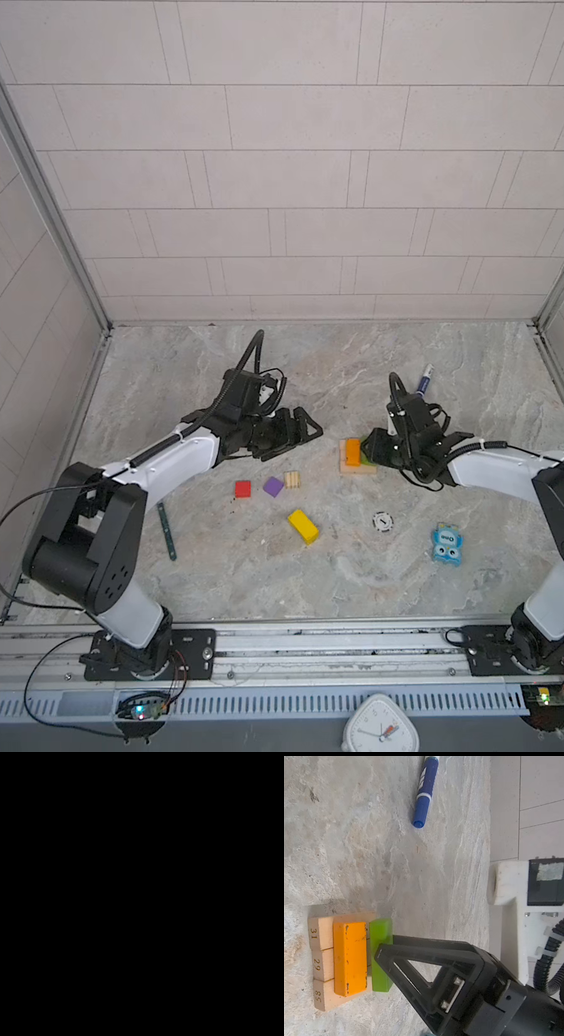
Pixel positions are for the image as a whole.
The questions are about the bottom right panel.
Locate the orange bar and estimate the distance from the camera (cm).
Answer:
(348, 959), 19.5 cm

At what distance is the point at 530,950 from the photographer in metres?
0.23

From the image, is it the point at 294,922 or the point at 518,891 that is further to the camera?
the point at 518,891

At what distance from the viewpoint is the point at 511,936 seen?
21.6cm

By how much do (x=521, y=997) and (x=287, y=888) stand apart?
0.598ft

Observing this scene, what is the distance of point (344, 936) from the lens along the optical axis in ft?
0.63

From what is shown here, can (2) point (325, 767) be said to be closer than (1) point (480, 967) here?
No

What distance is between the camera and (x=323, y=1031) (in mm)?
199

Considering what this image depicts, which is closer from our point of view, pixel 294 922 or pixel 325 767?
pixel 294 922

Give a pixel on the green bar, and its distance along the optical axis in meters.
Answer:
(380, 929), 0.221 meters

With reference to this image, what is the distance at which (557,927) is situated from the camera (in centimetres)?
22.8

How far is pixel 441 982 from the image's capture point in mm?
205

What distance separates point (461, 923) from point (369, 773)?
0.32 m

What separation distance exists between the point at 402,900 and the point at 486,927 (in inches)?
14.75

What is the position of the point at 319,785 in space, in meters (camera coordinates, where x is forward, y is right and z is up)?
(0.217, -0.090, 0.089)

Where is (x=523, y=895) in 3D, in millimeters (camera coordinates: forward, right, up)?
(214, 68, -2)

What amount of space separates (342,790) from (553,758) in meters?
0.58

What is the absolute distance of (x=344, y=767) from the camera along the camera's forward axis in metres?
0.25

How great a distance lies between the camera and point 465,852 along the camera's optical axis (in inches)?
20.83
